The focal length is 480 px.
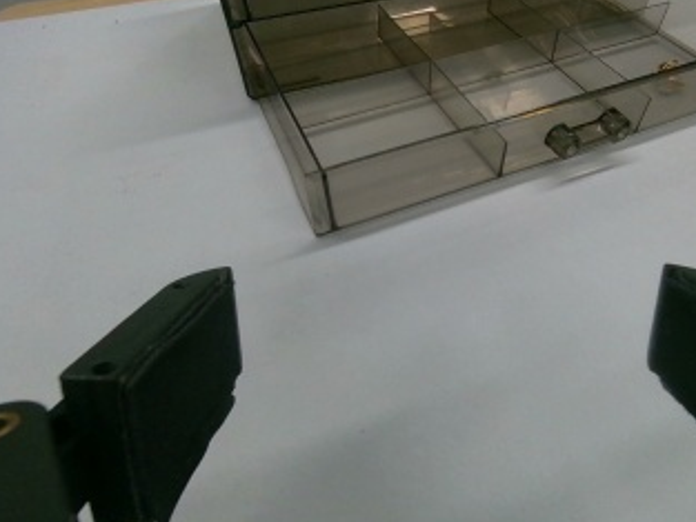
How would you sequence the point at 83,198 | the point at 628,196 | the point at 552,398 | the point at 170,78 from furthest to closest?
the point at 170,78, the point at 83,198, the point at 628,196, the point at 552,398

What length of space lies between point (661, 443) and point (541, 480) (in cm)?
3.6

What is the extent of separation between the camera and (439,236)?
0.590 ft

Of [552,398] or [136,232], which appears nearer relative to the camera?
[552,398]

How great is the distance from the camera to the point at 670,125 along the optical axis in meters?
0.210

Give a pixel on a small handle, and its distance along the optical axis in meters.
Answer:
(585, 132), 0.186 meters

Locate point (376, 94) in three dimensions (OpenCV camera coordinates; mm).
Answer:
(15, -84, 244)

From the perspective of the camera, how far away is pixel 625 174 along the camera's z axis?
0.192 meters

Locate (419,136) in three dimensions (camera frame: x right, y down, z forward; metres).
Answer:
(0.033, -0.057, 0.219)

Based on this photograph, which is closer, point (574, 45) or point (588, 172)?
point (588, 172)

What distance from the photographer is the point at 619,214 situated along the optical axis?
0.178 m

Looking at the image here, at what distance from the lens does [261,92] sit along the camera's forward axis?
0.800 feet

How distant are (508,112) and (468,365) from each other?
0.137 meters

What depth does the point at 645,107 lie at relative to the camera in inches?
7.73

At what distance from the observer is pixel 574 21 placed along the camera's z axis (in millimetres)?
263

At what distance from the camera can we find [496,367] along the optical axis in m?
0.144

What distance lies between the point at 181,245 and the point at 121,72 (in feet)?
0.490
